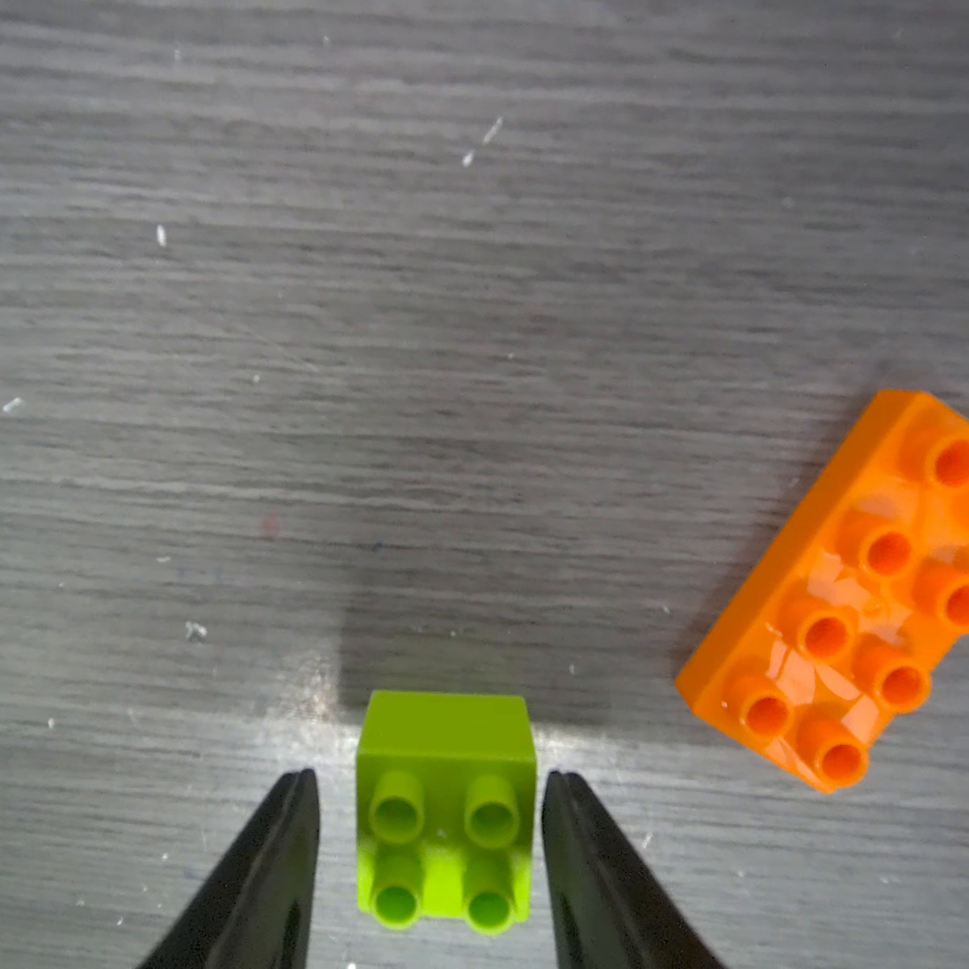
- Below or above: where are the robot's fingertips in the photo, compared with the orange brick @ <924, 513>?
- below
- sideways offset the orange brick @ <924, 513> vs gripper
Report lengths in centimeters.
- 7.8 centimeters right
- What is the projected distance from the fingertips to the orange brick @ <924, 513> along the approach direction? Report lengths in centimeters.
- roughly 1.7 centimeters
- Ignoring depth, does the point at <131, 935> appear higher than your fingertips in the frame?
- no
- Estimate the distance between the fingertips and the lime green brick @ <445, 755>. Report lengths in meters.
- roughly 0.010 meters
